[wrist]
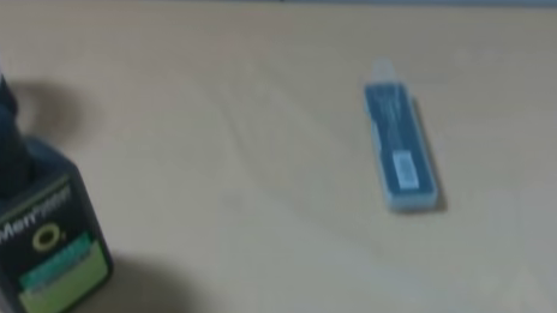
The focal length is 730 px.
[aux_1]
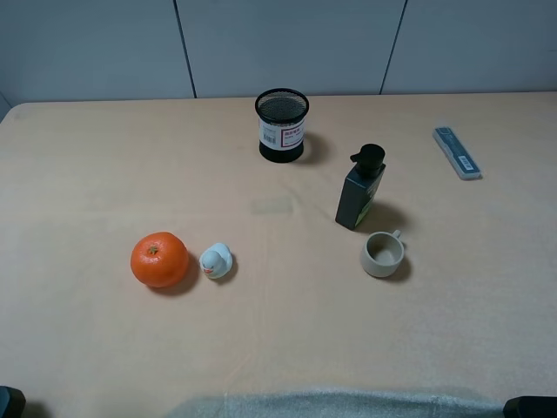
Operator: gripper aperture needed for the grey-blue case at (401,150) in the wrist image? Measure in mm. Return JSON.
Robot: {"answer_mm": 35}
